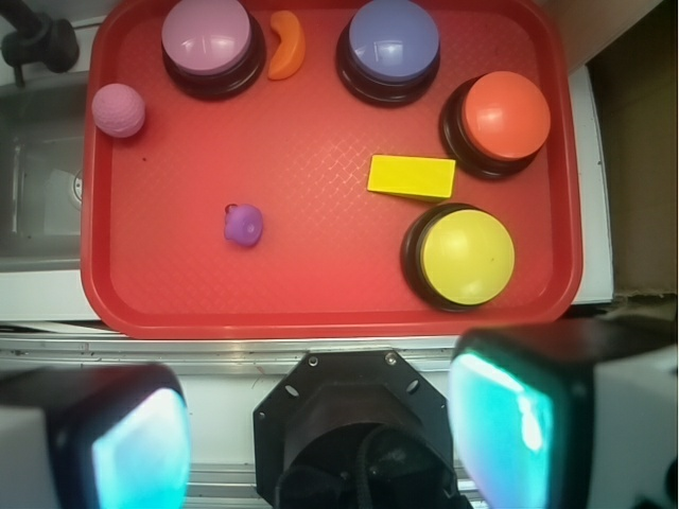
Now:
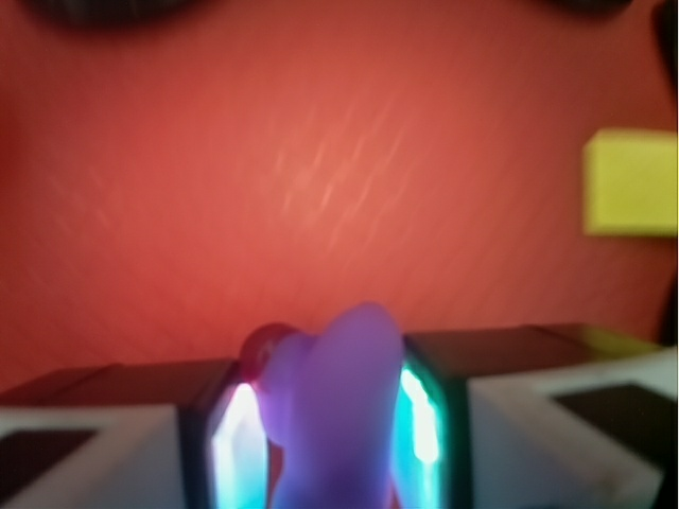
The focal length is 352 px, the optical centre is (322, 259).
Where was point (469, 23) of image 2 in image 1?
[340, 107]
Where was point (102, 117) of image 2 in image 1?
[203, 121]
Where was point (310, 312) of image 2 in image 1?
[258, 199]
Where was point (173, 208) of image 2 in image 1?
[220, 156]
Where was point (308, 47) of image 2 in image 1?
[277, 109]
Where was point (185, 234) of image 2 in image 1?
[222, 165]
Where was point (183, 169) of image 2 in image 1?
[226, 144]
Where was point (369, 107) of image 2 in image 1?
[294, 134]
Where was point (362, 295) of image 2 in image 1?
[277, 197]
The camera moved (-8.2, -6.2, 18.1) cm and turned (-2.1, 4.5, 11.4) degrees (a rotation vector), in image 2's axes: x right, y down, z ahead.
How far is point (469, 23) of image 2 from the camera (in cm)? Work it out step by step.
Match in image 1: (340, 107)
Lens distortion: too large to triangulate
Estimated depth ≈ 10.7 cm
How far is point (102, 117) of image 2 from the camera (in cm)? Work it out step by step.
Match in image 1: (203, 121)
Lens distortion: too large to triangulate
Estimated depth ≈ 9.8 cm
